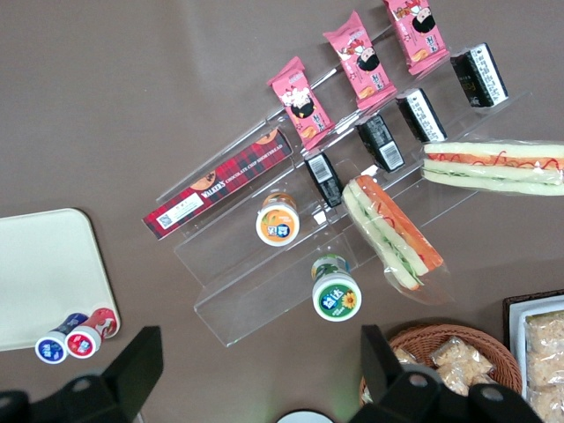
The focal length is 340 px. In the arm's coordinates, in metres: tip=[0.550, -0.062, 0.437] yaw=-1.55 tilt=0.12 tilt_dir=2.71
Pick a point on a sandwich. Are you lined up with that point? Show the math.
Sandwich: pixel (506, 166)
Spot straight below the gripper: (294, 183)
Gap right in the image ~ 0.230 m
Gap up in the image ~ 0.044 m
Image right, in the arm's axes = (cos(yaw), sin(yaw)) = (cos(-1.55), sin(-1.55)) = (0.021, -1.000)
Image up, in the arm's axes = (-sin(yaw), cos(yaw)) = (1.000, 0.021)
Move = gap right * image right + gap up * image up = 0.230 * (0.021, -1.000) + 0.044 * (1.000, 0.021) = (0.049, -0.229) m
Goal = tip + move = (0.550, -0.062) + (0.049, -0.229) = (0.599, -0.291) m
Length of the move = sqrt(0.049**2 + (-0.229)**2) = 0.234 m
Lined up (within 0.02 m)? 0.234 >= 0.02, so no
